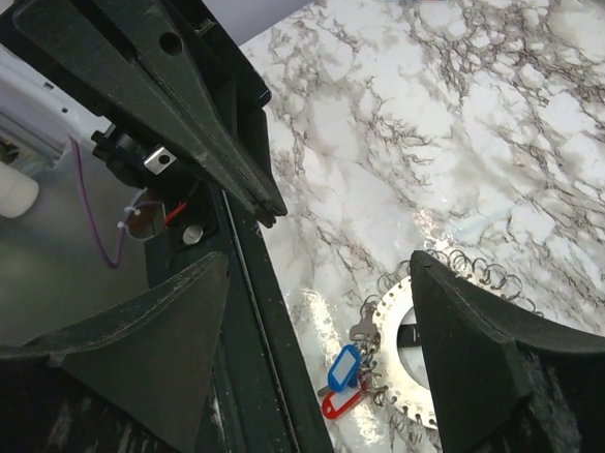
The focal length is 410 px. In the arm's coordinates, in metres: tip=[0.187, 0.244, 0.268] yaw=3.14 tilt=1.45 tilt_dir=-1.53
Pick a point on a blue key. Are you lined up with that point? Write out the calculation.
Blue key: pixel (343, 367)
Going straight down, the gripper lands at: (424, 378)
Offset right in the image: about -0.068 m
Offset up in the image: about 0.011 m
Image right, in the arm's axes = (cos(yaw), sin(yaw)) = (cos(3.14), sin(3.14)) = (-1.000, 0.002)
Image up, in the arm's axes = (-sin(yaw), cos(yaw)) = (-0.002, -1.000)
Move = offset right * image right + offset up * image up = -0.068 * (-1.000, 0.002) + 0.011 * (-0.002, -1.000) = (0.068, -0.011) m
New position = tip + move = (0.187, 0.244) + (0.068, -0.011) = (0.255, 0.233) m
Distance to move = sqrt(0.068^2 + (-0.011)^2) = 0.069 m
Lined up (within 0.02 m)? 0.069 >= 0.02, so no
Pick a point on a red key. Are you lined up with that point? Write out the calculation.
Red key: pixel (333, 406)
Going straight down, the gripper lands at: (424, 378)
Offset right in the image: about -0.084 m
Offset up in the image: about -0.018 m
Image right, in the arm's axes = (cos(yaw), sin(yaw)) = (cos(3.14), sin(3.14)) = (-1.000, 0.002)
Image up, in the arm's axes = (-sin(yaw), cos(yaw)) = (-0.002, -1.000)
Move = offset right * image right + offset up * image up = -0.084 * (-1.000, 0.002) + (-0.018) * (-0.002, -1.000) = (0.084, 0.018) m
New position = tip + move = (0.187, 0.244) + (0.084, 0.018) = (0.271, 0.262) m
Distance to move = sqrt(0.084^2 + 0.018^2) = 0.086 m
Lined up (within 0.02 m)? 0.086 >= 0.02, so no
